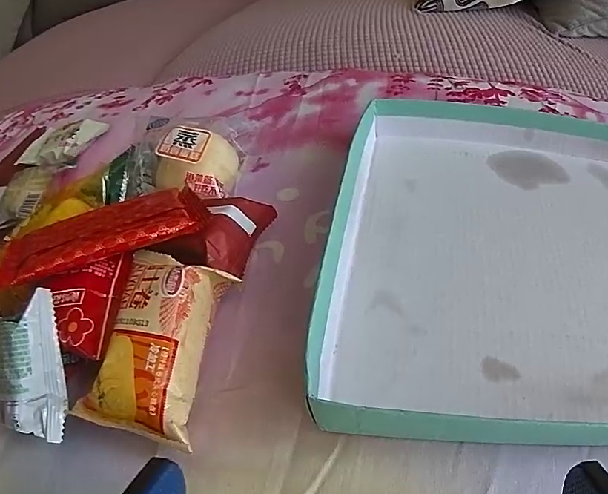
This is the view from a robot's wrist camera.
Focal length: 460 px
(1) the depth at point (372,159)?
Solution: About 30.9 cm.
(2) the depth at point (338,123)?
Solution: About 35.3 cm.
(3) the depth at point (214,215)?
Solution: About 25.0 cm.
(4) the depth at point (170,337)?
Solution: About 18.9 cm.
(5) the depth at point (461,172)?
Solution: About 28.9 cm.
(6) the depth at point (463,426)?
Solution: About 15.1 cm.
